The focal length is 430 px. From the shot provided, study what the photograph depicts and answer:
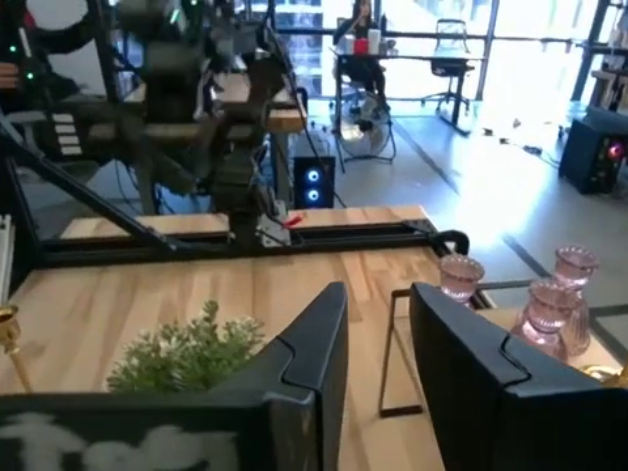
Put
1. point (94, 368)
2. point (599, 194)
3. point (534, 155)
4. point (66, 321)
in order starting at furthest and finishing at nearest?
point (534, 155) > point (599, 194) > point (66, 321) > point (94, 368)

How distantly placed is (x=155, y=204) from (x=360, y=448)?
5.348 ft

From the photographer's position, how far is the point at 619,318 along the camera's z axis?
185.4 cm

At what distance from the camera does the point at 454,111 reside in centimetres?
457.0

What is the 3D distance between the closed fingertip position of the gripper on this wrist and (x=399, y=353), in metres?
0.511

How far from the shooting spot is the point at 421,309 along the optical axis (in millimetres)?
92

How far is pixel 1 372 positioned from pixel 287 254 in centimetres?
44.4

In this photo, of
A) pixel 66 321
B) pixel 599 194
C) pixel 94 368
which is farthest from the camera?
pixel 599 194

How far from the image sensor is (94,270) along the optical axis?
765 mm

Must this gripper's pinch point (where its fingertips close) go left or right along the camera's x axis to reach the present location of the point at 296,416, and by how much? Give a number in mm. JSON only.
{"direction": "left", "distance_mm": 21}

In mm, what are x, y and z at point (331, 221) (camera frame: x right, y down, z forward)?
(40, -30, 920)

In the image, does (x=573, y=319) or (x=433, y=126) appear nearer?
(x=573, y=319)

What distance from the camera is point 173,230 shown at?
87.4 cm

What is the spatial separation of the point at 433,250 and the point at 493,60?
188.86 inches

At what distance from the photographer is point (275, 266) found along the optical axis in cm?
77.5

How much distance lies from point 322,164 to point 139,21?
1.901m

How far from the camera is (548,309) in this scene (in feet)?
1.033

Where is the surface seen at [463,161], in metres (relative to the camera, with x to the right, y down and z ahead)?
(1.318, -0.651, 3.622)

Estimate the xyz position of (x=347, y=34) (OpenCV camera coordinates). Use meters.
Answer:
(0.326, -1.944, 4.048)

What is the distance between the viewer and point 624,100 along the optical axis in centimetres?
318.1

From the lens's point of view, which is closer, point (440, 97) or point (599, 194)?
point (599, 194)

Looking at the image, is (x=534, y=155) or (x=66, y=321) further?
(x=534, y=155)

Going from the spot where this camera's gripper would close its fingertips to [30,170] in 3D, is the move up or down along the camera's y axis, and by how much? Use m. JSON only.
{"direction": "up", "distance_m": 0.118}

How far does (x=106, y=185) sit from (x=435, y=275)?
2365 mm

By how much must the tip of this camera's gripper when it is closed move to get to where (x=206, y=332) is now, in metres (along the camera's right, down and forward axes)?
(-0.101, 0.058, 0.225)

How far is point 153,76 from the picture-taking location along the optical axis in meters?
0.449

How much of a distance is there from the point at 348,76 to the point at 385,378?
152.09 inches
